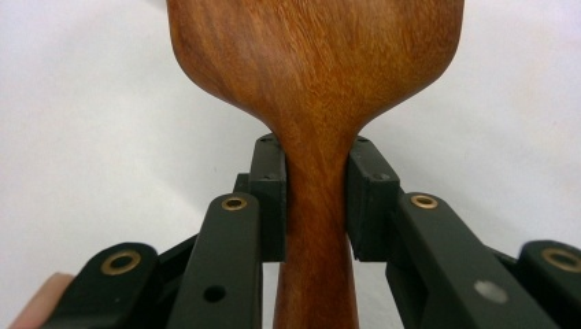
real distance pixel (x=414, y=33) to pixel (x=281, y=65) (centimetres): 4
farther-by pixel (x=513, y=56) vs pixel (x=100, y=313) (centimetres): 15
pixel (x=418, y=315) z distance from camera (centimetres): 7
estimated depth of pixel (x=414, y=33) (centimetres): 8
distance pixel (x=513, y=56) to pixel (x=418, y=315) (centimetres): 21
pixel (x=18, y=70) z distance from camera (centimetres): 23
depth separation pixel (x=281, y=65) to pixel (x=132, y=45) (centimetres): 15
